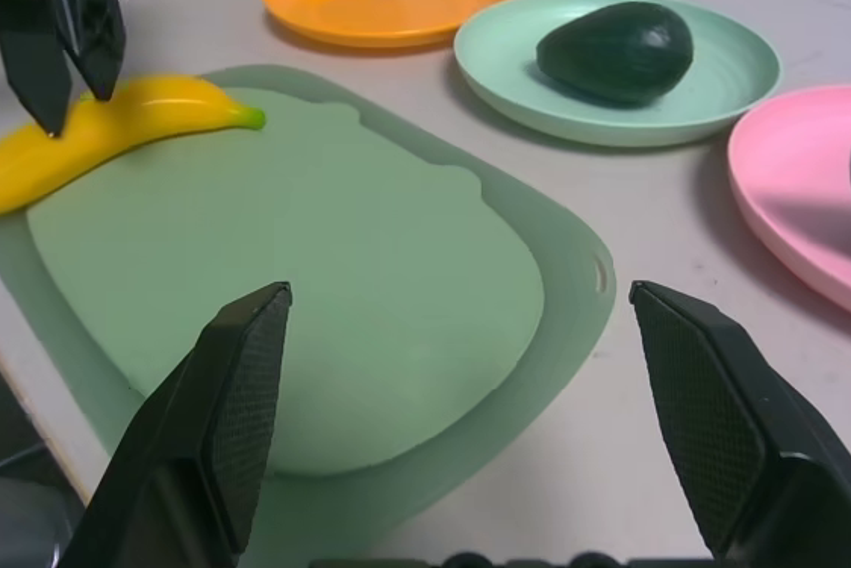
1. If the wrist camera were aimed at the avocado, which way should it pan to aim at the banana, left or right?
left
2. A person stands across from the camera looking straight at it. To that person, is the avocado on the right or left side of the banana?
left
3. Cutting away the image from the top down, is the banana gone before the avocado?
no
